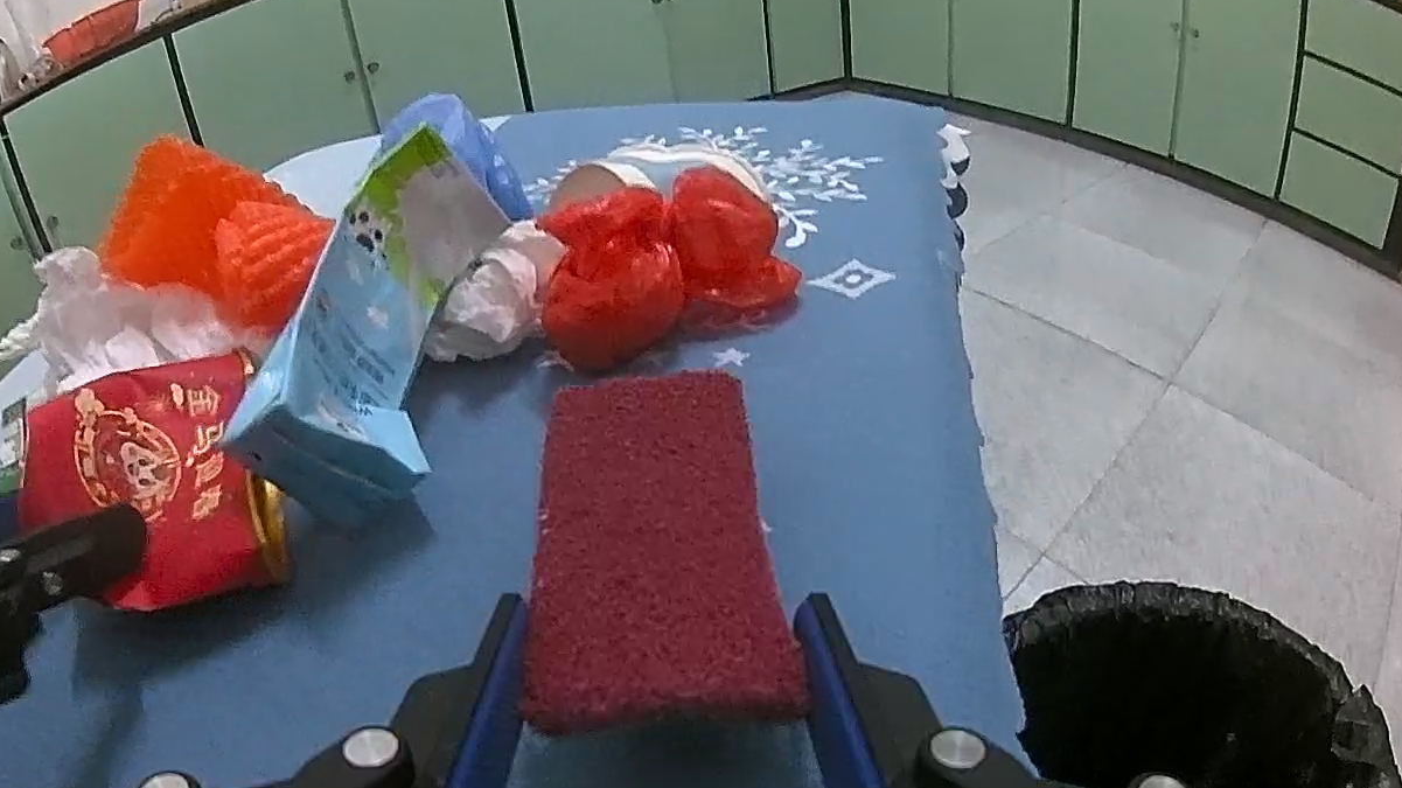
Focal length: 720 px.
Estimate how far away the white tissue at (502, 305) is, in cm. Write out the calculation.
Physical size ≈ 2.9 cm
Endpoints: (467, 274), (531, 332)
Size in the image = √((531 - 467)² + (332 - 274)²) = 86 px
Distance = focal length · physical size / size in the image = 720 · 2.9 / 86 = 24.3 cm
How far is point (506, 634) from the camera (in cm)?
10.6
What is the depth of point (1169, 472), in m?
0.810
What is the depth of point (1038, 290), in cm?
120.2
